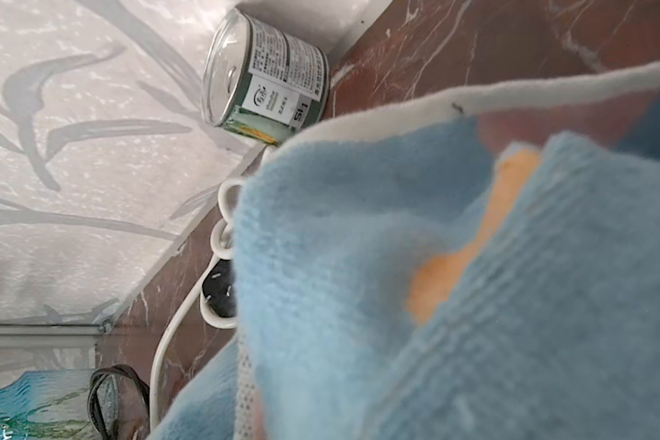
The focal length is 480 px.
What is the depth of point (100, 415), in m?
0.662
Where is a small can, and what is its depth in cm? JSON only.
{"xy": [265, 82], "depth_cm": 30.9}
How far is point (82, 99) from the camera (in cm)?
38.6
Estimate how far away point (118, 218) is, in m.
0.557
